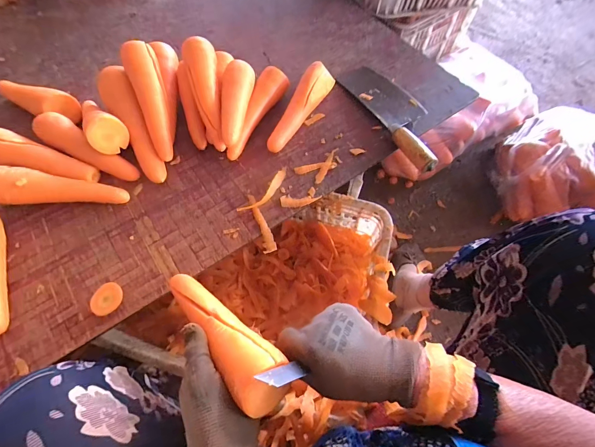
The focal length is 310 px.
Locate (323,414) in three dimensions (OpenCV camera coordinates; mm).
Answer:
(36, 272, 436)

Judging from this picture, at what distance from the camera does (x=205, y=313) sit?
14.11 inches

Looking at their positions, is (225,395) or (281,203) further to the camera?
(281,203)

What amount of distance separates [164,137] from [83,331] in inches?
11.95

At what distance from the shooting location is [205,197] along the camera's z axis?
493 mm

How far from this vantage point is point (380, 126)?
53.9cm

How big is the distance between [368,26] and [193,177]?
0.505m

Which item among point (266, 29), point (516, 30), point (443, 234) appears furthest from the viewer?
point (516, 30)

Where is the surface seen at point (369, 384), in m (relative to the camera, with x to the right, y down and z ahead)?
(0.068, 0.153, 0.290)

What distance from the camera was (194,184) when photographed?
50.3 cm

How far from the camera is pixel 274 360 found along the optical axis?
0.974 ft

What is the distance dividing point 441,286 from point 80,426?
54.5cm

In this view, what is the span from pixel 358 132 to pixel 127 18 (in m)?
0.608

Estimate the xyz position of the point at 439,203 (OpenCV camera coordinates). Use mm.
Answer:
(412, -57, 889)

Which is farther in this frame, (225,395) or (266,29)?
(266,29)

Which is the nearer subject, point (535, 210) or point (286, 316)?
point (286, 316)

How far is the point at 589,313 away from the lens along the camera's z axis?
0.335 meters

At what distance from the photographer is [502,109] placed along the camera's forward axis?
80.9 cm

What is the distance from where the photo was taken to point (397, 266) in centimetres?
74.6

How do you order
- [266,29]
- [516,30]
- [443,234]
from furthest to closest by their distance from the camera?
[516,30] → [443,234] → [266,29]

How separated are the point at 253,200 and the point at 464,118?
2.003ft

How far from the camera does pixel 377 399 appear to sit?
293 mm

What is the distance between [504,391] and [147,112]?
592 mm
